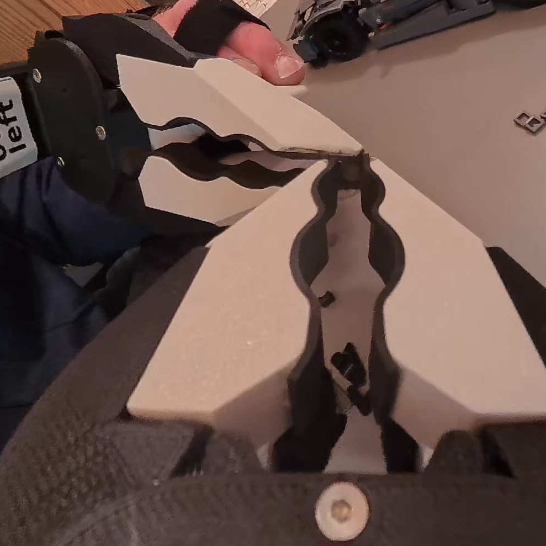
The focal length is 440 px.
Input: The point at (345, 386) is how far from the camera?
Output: Somewhere near 0.243 metres.
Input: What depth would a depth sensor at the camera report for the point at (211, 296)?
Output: It's 0.087 metres away.
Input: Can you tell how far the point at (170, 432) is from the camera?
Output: That's 0.068 metres.
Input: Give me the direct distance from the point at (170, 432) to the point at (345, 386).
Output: Roughly 0.187 metres in a straight line.
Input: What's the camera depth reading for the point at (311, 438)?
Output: Roughly 0.241 metres from the viewpoint.
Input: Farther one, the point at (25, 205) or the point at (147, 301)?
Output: The point at (25, 205) is farther.
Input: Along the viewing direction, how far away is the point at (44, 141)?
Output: Depth: 0.223 metres.
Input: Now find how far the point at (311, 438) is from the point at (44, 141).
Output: It comes to 0.194 metres.
